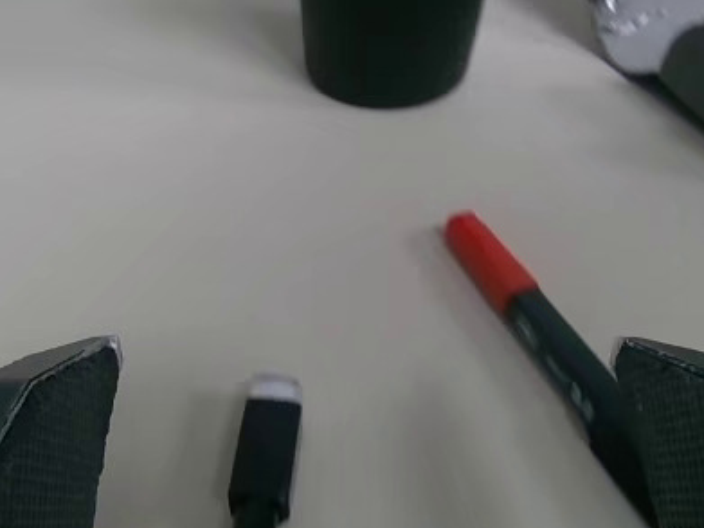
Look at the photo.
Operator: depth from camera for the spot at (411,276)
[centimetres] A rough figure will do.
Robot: 19 cm
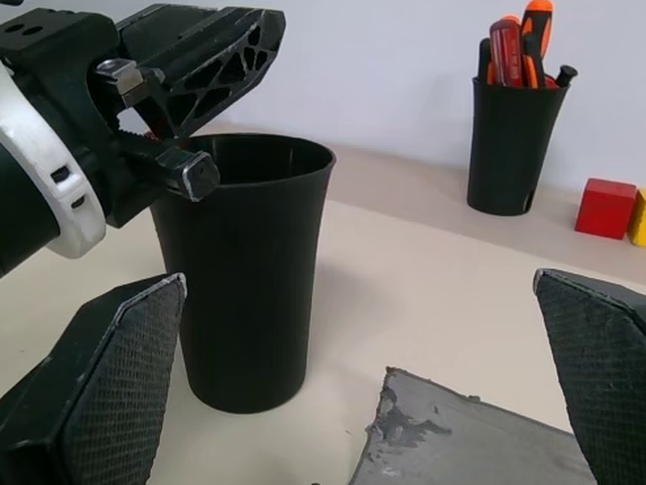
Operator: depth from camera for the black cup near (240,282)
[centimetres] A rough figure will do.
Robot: 20 cm
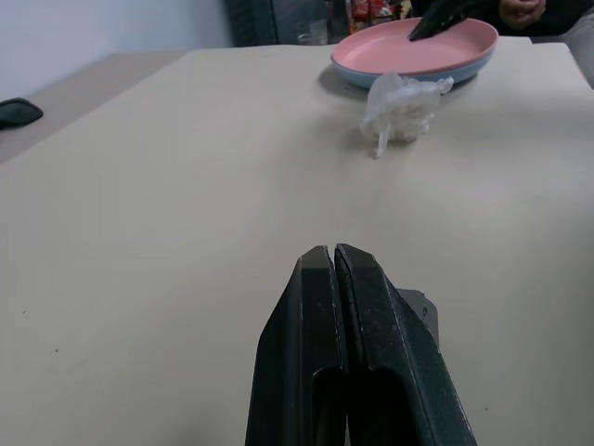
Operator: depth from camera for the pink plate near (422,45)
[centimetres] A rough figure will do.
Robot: 48 cm
